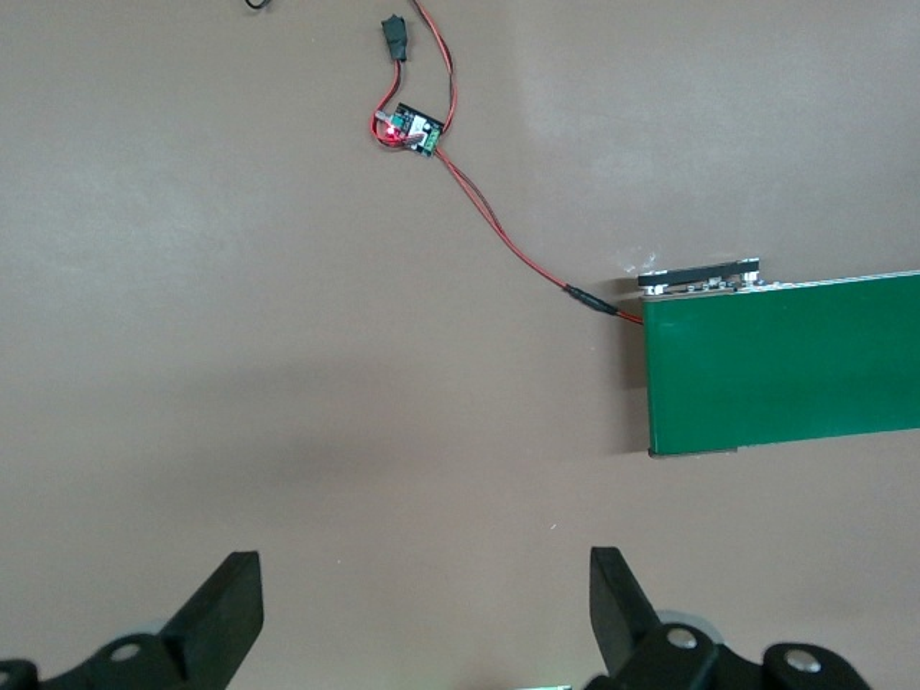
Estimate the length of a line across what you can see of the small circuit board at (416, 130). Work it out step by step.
Actual size ≈ 5.2 cm
Opposite edges: (389, 117), (437, 141)
Size in the image = √((437 − 389)² + (141 − 117)²) = 54 px
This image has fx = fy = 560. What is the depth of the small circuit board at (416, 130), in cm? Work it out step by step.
Distance from the camera = focal length × actual size ÷ size in the image = 560 × 5.2 ÷ 54 = 53.9 cm
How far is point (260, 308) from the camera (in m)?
0.587
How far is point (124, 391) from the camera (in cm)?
60.8
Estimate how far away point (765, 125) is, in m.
0.542
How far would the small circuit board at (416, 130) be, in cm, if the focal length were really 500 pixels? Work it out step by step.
Distance from the camera = focal length × actual size ÷ size in the image = 500 × 5.2 ÷ 54 = 48.1 cm
